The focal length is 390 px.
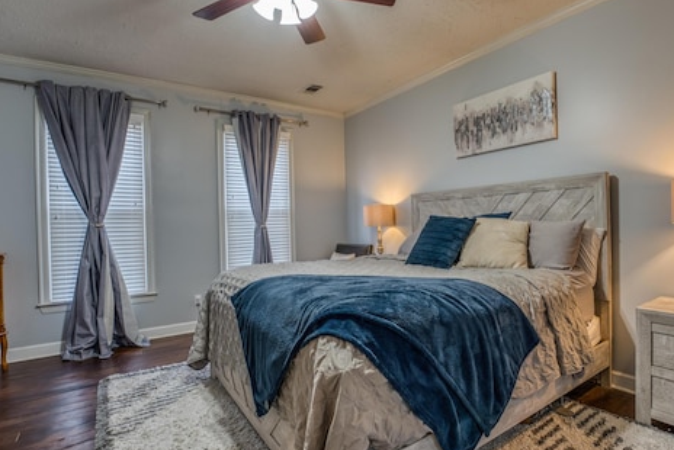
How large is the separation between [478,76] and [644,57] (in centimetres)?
134

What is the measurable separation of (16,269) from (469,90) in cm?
433

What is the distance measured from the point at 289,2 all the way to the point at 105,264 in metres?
3.00

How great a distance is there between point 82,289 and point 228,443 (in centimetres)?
253

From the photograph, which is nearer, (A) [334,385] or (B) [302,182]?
(A) [334,385]

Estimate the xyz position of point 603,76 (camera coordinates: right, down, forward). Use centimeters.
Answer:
(183, -102, 243)

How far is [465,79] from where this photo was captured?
3.49 m

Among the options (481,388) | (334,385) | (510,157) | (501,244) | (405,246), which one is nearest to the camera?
(334,385)

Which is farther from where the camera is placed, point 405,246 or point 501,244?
point 405,246

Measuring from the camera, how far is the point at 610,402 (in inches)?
85.2

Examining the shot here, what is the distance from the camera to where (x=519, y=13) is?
271 cm

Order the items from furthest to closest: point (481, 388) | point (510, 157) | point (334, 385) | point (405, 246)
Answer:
1. point (405, 246)
2. point (510, 157)
3. point (481, 388)
4. point (334, 385)

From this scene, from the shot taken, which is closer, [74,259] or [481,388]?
[481,388]

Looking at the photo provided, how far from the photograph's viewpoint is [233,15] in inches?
114

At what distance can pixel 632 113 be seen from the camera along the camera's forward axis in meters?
2.29

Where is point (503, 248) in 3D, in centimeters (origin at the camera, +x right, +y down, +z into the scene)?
(116, 16, 256)

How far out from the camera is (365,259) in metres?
3.49

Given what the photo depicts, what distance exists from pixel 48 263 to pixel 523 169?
168 inches

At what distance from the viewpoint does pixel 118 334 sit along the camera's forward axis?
397 centimetres

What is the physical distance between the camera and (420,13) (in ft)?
9.12

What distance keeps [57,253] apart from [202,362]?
2.06 meters

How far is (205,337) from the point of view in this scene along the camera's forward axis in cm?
285

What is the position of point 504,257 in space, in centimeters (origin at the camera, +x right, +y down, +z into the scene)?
(116, 22, 253)
